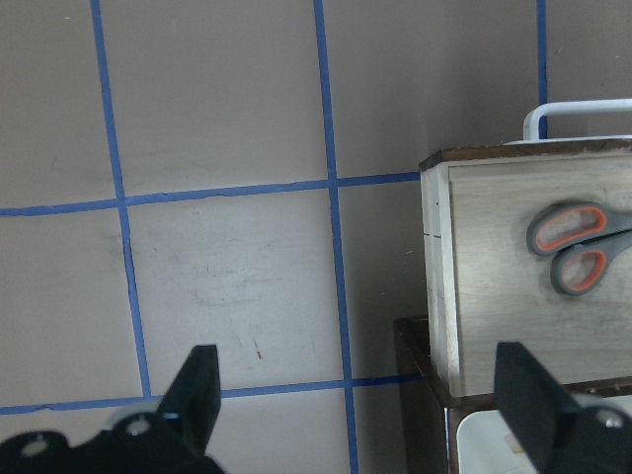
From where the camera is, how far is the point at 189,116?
51.1cm

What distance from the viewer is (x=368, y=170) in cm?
51.6

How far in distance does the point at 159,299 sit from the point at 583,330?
433 mm

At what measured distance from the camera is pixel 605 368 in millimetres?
404

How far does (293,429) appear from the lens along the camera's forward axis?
535 millimetres

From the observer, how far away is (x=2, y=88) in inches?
19.96

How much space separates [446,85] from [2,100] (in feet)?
1.626

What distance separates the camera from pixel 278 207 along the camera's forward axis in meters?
0.519

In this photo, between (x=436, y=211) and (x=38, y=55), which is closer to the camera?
(x=436, y=211)

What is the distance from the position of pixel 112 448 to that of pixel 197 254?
0.441 m

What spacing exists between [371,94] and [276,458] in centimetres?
43.4

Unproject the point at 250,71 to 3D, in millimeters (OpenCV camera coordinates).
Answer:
(-76, -185, 507)

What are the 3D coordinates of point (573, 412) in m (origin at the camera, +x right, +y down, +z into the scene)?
(0.058, 0.039, 0.104)

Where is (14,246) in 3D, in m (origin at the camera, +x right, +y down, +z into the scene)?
(-0.346, 0.009, 0.519)

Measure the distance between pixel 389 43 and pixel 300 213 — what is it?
21.2 centimetres

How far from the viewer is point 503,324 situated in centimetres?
39.5

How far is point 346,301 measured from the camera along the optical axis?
20.74 inches

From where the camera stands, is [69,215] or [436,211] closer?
[436,211]

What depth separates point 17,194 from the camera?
51.5cm

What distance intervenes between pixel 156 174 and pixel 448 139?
0.331m

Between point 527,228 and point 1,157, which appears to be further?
point 1,157
